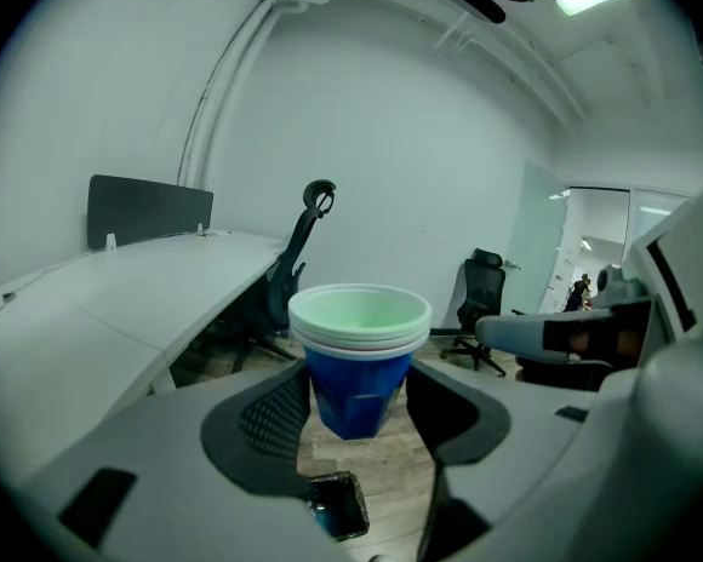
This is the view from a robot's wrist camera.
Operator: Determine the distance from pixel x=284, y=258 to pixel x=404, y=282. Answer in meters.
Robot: ~1.178 m
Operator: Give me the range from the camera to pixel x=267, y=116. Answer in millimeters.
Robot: ~971 mm
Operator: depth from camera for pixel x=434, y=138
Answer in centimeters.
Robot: ~125.0 cm
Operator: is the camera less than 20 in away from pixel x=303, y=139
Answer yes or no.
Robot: no
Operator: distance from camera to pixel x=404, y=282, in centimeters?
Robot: ~166.0 cm
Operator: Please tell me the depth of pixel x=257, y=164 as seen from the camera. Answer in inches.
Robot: ~42.8 in
